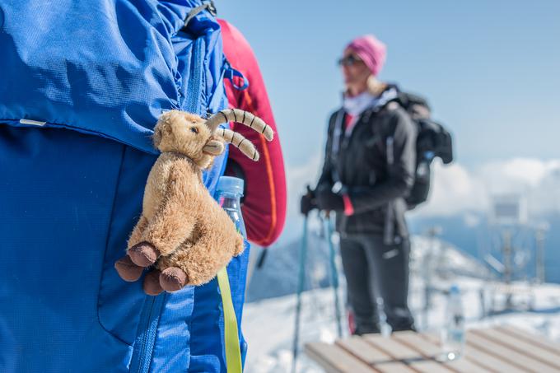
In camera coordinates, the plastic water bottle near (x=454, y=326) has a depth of 2064 millimetres.
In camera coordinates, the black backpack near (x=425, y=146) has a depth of 2685 millimetres.
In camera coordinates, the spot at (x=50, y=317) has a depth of 1252 millimetres.
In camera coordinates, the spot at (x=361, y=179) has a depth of 2553 millimetres.
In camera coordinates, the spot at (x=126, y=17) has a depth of 1322 millimetres.
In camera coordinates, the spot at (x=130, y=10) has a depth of 1324 millimetres.
